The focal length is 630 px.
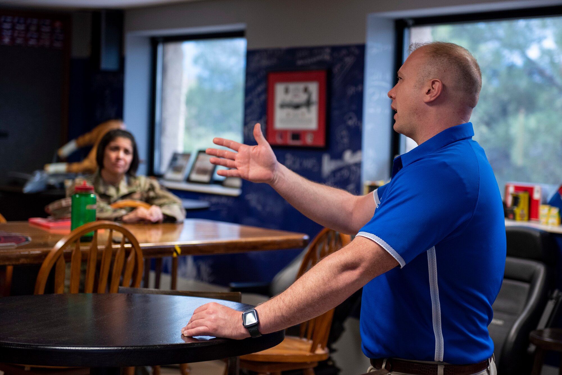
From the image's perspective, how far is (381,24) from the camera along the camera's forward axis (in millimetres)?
4594

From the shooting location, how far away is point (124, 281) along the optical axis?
2.38 meters

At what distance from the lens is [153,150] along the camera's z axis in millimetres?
6570

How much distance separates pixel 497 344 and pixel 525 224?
34.1 inches

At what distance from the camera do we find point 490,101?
169 inches

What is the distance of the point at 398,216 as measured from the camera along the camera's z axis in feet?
4.39

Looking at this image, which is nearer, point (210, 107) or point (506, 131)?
point (506, 131)

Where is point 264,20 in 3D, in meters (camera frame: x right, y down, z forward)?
(-0.14, -1.38, 5.17)

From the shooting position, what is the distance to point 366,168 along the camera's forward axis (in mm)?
4578

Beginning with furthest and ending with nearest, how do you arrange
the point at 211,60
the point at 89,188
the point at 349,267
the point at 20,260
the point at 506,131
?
1. the point at 211,60
2. the point at 506,131
3. the point at 89,188
4. the point at 20,260
5. the point at 349,267

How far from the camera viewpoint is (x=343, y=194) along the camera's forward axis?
6.47 ft

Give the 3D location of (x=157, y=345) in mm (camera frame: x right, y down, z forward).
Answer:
(-264, 337, 1340)

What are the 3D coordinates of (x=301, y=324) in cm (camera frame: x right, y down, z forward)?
(10, 66, 300)

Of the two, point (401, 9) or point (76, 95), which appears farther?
point (76, 95)

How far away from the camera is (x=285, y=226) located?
5.00m

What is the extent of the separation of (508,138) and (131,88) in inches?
151

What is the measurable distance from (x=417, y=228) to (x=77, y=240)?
1.42 meters

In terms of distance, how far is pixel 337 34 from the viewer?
4.66 m

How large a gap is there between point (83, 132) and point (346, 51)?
338 centimetres

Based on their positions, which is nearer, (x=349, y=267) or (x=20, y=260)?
(x=349, y=267)

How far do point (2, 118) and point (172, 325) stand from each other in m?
5.63

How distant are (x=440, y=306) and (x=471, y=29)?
11.0 feet

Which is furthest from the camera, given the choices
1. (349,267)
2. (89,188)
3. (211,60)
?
(211,60)
